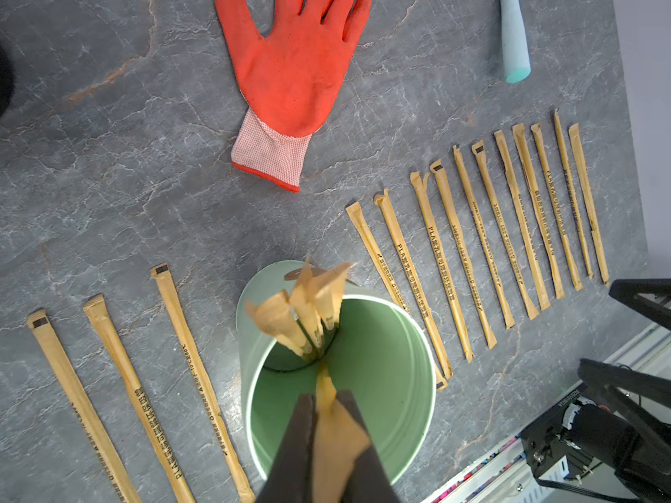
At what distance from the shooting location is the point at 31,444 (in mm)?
218

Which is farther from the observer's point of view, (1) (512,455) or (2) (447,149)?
(1) (512,455)

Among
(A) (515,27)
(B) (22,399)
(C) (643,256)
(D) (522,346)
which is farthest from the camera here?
(C) (643,256)

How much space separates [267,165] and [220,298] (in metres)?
0.12

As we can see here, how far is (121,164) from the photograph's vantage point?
0.747ft

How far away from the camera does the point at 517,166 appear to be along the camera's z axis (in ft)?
1.27

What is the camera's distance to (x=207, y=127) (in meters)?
0.25

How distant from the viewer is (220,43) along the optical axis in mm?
249

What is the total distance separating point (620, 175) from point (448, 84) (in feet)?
1.11

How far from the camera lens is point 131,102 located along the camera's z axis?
0.746 ft

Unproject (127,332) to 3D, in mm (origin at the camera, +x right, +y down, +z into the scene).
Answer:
(-182, 66, 237)

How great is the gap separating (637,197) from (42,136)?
764 mm

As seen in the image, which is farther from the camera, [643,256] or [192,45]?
[643,256]

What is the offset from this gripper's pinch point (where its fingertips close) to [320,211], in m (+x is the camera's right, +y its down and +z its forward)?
(-0.011, -0.088, 0.198)

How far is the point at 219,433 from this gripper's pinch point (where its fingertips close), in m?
0.23

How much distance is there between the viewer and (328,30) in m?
0.27

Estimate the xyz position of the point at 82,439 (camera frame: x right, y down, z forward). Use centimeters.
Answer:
(-21.6, 15.0, 23.0)

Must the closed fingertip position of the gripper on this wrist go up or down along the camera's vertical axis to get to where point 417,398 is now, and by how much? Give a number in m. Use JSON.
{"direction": "down", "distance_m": 0.033}

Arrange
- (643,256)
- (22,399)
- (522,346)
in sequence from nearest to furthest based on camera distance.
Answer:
(22,399) → (522,346) → (643,256)

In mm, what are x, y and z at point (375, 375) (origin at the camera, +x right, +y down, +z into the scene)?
(29, 87, 216)

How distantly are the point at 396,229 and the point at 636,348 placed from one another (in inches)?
20.04

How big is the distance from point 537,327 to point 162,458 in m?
0.48

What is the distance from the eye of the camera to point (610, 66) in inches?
17.31

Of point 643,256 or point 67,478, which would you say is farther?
point 643,256

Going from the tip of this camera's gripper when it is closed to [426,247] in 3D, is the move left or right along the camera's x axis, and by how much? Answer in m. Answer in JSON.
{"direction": "right", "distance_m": 0.113}

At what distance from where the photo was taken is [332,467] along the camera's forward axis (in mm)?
66

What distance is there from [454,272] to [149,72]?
37.1cm
